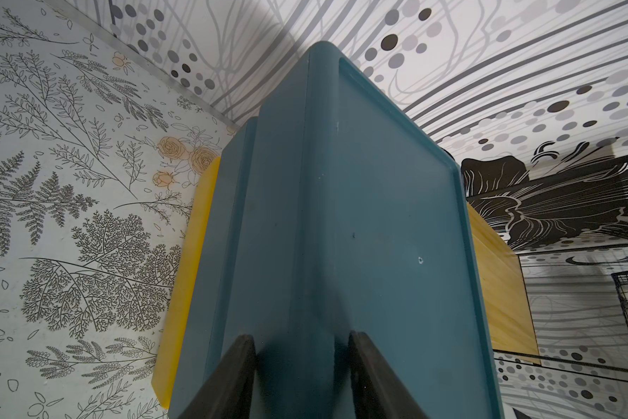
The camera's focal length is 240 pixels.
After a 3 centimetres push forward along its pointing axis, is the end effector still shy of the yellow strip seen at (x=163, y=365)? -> Yes
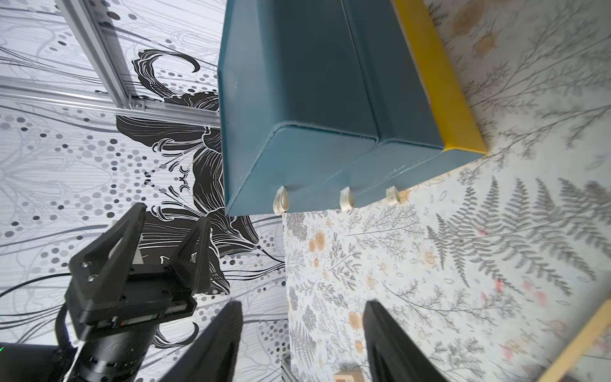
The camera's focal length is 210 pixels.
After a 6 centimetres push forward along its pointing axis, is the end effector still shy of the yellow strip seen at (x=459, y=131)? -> Yes
